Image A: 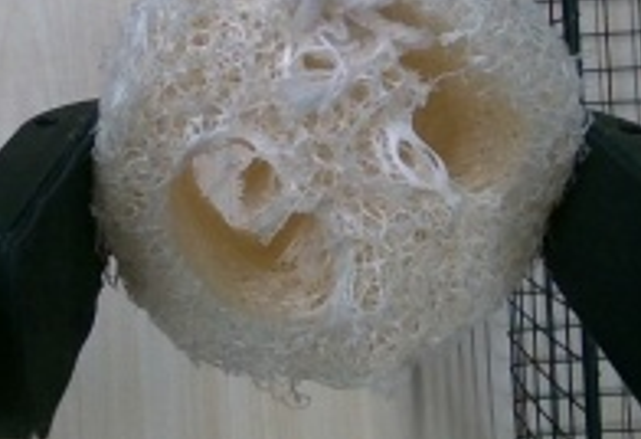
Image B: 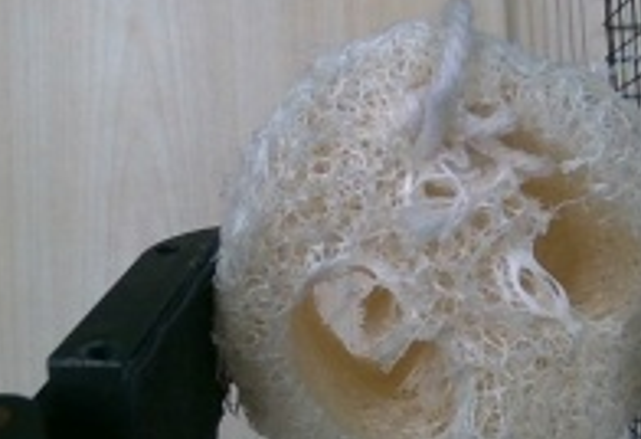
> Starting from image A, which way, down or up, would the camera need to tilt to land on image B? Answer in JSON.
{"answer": "up"}
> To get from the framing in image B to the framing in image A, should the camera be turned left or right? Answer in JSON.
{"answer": "right"}
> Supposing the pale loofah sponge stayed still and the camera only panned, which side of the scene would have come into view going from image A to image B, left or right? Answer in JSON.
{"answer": "left"}
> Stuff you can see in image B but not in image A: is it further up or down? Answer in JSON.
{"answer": "up"}
